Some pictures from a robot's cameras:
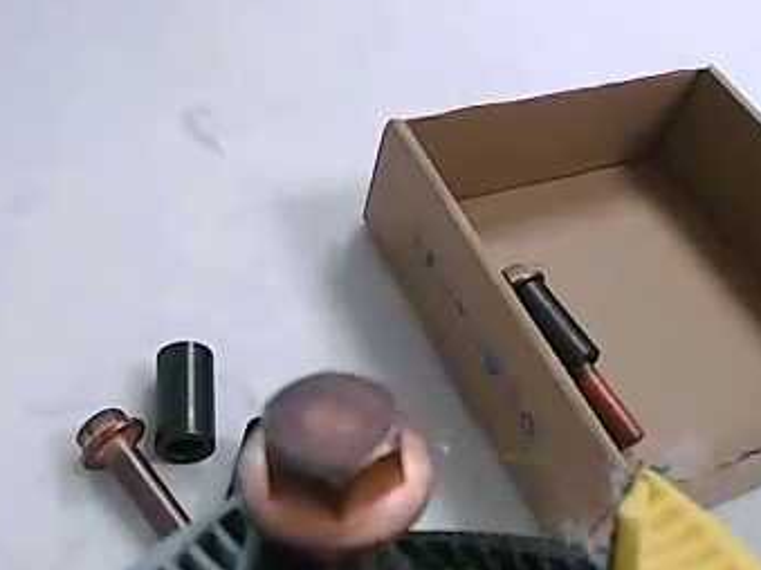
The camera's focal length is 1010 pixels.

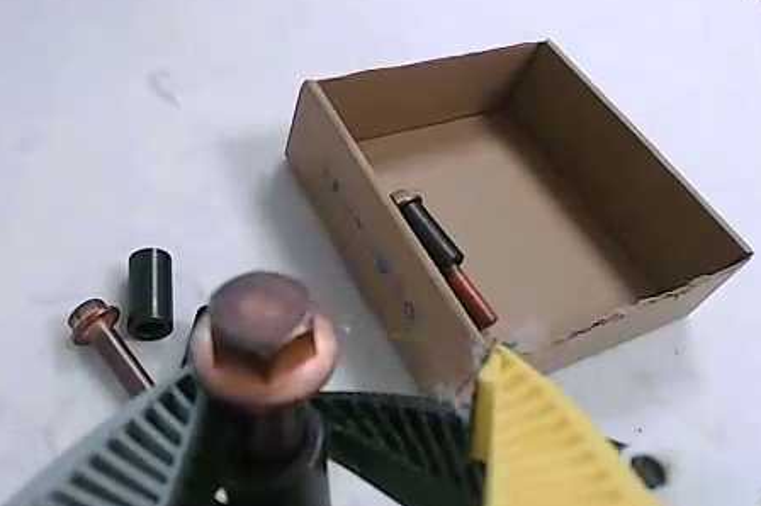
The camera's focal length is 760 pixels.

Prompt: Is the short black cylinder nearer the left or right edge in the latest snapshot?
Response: Left

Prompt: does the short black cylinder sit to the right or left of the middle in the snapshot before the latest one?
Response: Left

